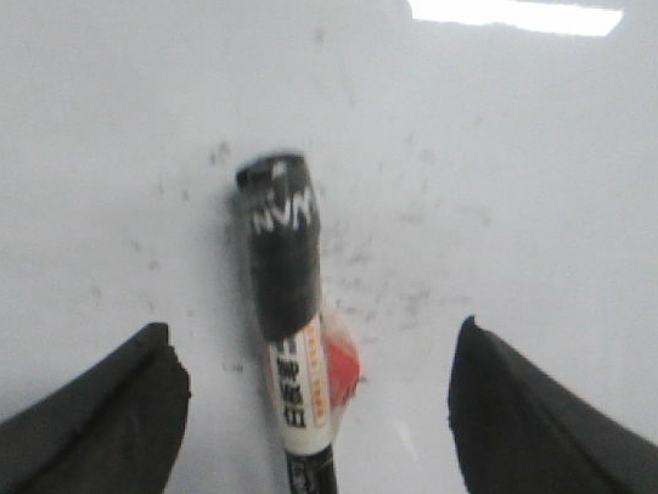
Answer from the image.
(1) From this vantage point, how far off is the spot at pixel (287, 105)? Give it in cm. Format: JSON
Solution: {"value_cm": 16.3}
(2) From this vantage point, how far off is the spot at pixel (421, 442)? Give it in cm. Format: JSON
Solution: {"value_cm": 20.2}
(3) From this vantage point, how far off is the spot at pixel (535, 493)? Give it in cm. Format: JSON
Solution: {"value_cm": 8.6}
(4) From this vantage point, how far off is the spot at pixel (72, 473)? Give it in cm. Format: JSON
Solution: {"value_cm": 7.4}
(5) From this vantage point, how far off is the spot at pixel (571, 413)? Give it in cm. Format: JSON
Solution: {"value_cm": 8.4}
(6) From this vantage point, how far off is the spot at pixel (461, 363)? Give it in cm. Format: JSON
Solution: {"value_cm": 11.6}
